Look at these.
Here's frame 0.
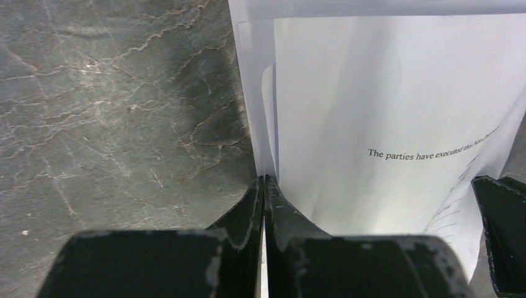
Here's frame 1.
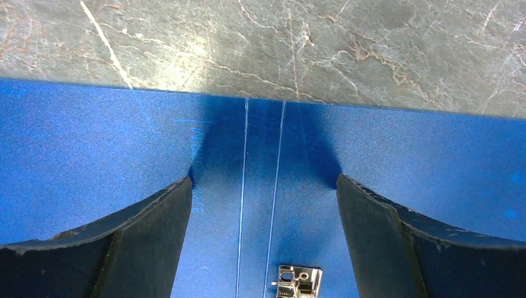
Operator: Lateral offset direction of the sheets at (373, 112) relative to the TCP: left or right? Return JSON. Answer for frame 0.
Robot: {"result": "right"}
